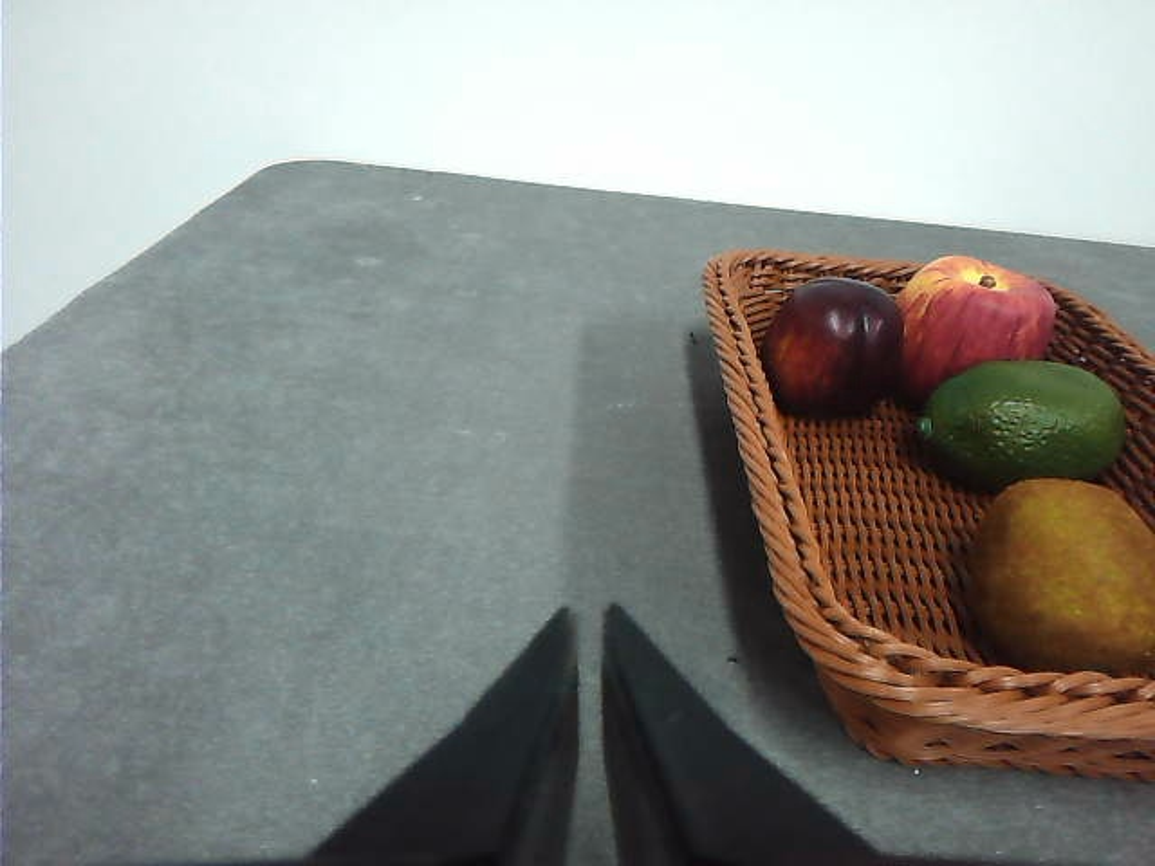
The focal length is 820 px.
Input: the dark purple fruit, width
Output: 60 millimeters
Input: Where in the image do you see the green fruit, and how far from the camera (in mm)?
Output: x=1024, y=421, 324 millimeters
